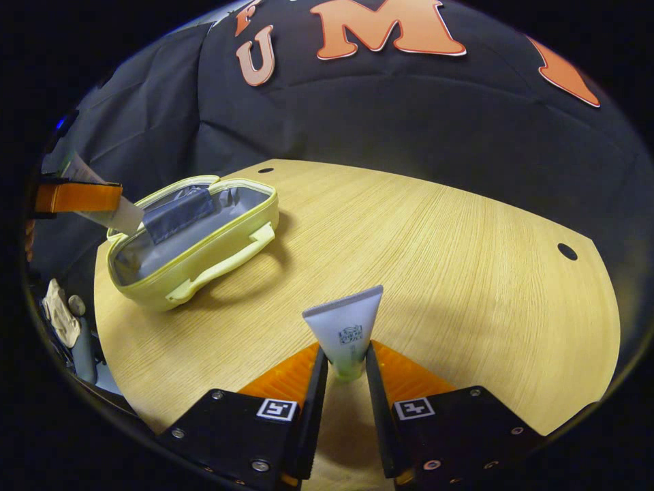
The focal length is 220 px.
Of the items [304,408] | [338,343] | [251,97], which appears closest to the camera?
[304,408]

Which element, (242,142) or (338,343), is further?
(242,142)

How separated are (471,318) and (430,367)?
8.1 centimetres

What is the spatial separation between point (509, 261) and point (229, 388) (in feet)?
1.32

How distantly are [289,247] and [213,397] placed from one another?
0.881 ft

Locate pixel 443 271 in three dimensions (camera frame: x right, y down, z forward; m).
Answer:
(0.149, 0.037, 0.251)

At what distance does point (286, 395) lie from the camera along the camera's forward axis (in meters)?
0.08

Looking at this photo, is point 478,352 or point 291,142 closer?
point 478,352

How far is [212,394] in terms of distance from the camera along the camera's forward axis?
6.4 cm

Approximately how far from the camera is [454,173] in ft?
1.46

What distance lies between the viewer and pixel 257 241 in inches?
10.48

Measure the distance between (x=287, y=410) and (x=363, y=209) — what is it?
0.38 metres

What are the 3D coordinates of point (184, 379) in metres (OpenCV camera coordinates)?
(-0.157, 0.158, 0.151)

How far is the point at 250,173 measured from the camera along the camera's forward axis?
2.200ft

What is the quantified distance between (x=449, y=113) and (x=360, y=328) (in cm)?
51.6

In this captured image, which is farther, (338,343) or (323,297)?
(323,297)

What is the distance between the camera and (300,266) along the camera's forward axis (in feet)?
0.93

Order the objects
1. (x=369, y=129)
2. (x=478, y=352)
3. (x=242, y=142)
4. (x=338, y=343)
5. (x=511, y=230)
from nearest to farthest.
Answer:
(x=338, y=343), (x=478, y=352), (x=511, y=230), (x=369, y=129), (x=242, y=142)

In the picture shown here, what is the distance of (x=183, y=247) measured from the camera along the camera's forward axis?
32.3cm

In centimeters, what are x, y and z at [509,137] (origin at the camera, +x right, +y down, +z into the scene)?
(37.8, -26.9, 28.4)

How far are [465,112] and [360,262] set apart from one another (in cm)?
43.8

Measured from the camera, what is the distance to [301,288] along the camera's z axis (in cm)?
25.3

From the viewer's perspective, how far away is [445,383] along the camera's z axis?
75mm
